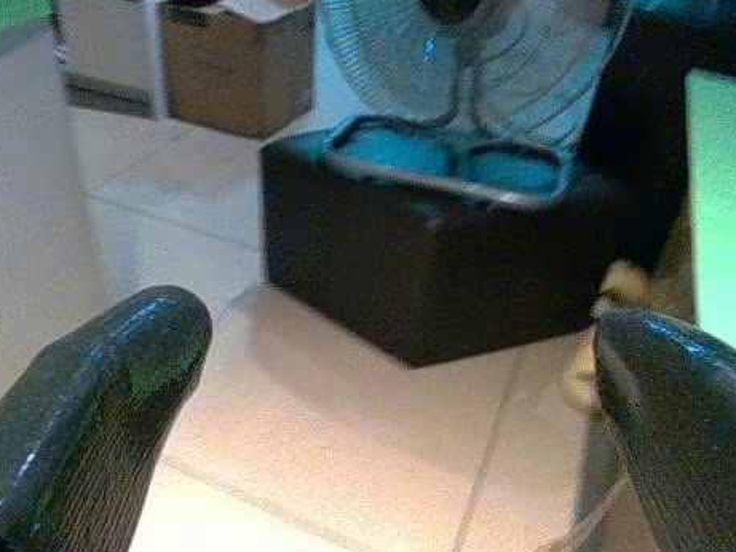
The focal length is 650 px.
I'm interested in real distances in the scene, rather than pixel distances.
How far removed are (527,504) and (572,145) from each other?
626 millimetres

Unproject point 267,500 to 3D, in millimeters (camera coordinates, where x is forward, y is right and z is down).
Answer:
(893, -138, 309)

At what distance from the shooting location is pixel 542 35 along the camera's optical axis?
2.971 feet

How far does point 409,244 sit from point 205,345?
857 millimetres

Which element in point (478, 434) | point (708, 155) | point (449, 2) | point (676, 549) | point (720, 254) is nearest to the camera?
point (676, 549)

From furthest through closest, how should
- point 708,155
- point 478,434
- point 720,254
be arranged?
1. point 478,434
2. point 708,155
3. point 720,254

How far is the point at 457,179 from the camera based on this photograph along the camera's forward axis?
0.962 meters

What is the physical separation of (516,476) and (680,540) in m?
0.922

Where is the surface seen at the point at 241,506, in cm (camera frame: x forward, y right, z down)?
(88.4, -17.2, 31.6)

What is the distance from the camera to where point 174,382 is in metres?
0.091

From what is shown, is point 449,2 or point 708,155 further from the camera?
point 449,2

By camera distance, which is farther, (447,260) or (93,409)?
(447,260)

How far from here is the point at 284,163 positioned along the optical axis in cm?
105.2

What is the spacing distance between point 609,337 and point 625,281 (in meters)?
1.137

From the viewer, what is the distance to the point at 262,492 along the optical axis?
2.954 ft

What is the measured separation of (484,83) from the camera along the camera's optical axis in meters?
0.993

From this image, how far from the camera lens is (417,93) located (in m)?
1.006

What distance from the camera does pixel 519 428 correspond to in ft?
3.307

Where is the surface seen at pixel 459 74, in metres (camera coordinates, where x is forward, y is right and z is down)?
(0.984, 0.137, -0.304)

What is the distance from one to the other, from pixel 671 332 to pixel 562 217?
93.4cm

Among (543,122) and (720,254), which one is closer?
(720,254)

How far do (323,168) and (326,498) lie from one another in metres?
0.490

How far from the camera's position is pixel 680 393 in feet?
0.269
